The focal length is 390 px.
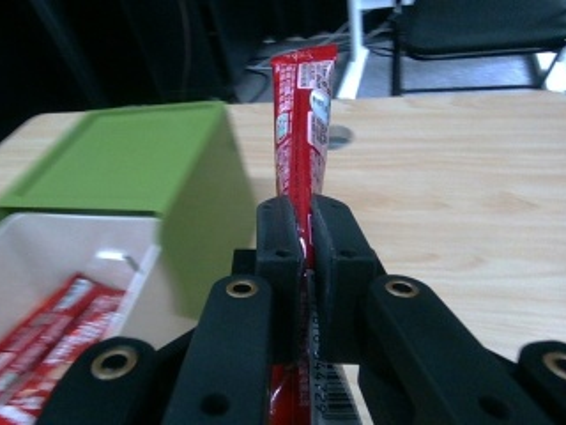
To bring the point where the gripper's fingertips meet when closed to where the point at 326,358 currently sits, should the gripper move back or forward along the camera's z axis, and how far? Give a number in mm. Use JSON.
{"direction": "back", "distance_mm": 28}

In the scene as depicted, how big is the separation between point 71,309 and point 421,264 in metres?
0.27

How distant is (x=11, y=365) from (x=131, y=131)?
7.13 inches

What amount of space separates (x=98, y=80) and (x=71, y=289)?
4.200 feet

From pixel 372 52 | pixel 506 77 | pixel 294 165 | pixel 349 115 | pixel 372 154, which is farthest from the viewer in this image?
pixel 372 52

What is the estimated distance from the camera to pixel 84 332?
0.830ft

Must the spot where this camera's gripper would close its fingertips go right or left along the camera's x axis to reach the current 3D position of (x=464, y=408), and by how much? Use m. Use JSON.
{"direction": "right", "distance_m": 0.020}

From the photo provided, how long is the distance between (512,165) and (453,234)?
0.11 m

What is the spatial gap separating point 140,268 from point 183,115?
0.401 ft

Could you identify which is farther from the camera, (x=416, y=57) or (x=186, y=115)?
(x=416, y=57)

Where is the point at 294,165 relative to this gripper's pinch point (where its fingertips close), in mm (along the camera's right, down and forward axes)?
(1, -22, 19)

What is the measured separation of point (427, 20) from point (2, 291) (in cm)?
115.1

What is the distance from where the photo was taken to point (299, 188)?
0.420 ft

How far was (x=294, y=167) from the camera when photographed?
132 mm

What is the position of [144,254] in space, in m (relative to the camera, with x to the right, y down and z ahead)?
(-0.095, 0.028, 0.257)

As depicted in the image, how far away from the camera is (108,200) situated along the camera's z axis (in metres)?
0.23

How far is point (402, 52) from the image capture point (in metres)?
1.05

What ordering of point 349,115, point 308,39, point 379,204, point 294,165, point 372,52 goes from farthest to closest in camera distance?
point 308,39 > point 372,52 > point 349,115 > point 379,204 > point 294,165

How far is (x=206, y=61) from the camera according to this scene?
5.568 ft

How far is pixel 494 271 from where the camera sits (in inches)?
11.73

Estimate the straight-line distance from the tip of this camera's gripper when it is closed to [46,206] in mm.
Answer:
200

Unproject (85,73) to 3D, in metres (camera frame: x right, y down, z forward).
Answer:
(-0.659, -0.464, 1.242)

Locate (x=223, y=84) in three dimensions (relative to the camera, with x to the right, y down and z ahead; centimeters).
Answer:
(-28.9, -62.0, 184.3)

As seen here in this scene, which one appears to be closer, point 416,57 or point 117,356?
point 117,356

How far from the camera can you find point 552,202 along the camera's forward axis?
1.095ft

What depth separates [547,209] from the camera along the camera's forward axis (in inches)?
12.99

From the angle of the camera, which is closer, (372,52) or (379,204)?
(379,204)
